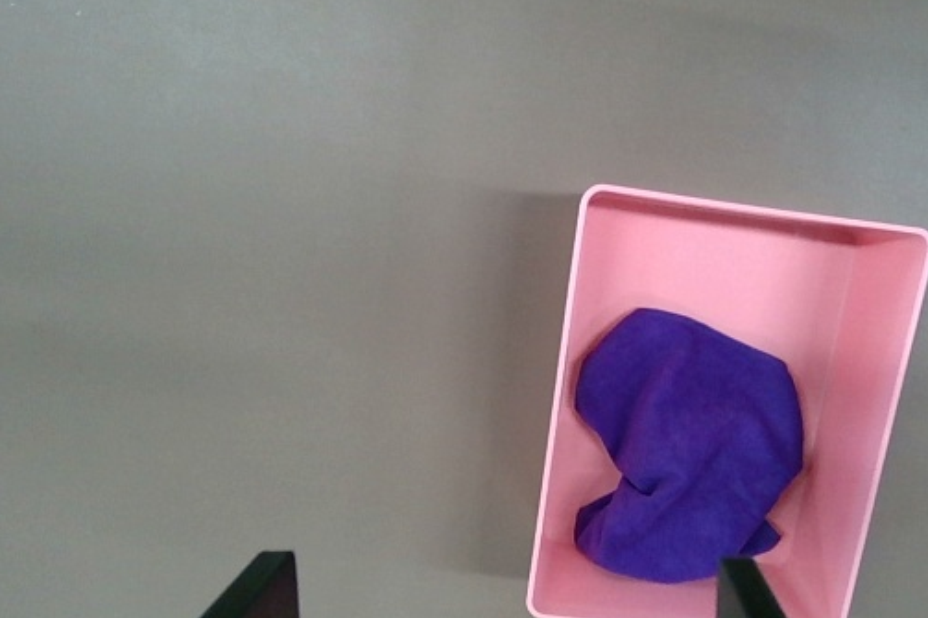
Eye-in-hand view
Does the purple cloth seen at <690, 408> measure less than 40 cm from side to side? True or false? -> true
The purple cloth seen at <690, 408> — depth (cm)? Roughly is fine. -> The purple cloth seen at <690, 408> sits about 57 cm away.
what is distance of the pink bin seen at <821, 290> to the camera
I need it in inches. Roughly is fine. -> The camera is 23 in from the pink bin seen at <821, 290>.
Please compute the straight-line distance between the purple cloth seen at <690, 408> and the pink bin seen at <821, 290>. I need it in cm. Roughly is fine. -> Around 14 cm, point to point.
